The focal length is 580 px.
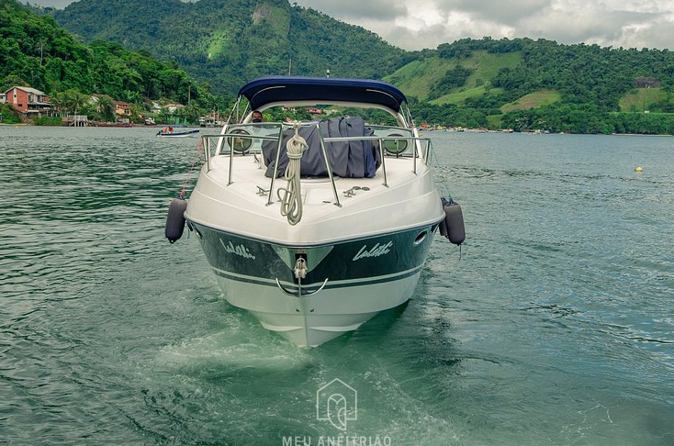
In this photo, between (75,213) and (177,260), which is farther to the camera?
(75,213)

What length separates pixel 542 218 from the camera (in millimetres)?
18760

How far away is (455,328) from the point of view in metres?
8.85

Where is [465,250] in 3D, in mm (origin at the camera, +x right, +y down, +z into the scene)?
(3027, 661, 13819)

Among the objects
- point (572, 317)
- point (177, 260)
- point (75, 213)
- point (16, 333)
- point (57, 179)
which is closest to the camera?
point (16, 333)

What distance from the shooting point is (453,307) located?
32.1ft

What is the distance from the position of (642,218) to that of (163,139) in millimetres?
64691

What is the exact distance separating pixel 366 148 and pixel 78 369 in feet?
14.9

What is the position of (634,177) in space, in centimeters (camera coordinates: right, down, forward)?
(1910, -293, 3761)

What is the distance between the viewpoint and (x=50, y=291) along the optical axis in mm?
9801

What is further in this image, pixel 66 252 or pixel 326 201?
pixel 66 252

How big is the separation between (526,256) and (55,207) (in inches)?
541

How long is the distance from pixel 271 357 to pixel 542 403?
10.6ft

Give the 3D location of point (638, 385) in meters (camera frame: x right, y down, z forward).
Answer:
(3.66, 1.98, 7.11)

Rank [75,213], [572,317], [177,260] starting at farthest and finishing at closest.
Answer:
[75,213] → [177,260] → [572,317]

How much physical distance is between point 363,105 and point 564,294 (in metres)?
5.00

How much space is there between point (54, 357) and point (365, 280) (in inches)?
158

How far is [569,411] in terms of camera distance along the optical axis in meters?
6.44

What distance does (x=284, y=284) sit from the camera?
6540mm

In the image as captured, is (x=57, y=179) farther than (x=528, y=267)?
Yes

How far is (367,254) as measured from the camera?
6830mm

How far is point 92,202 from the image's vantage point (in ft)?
63.3

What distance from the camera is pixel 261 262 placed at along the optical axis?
261 inches
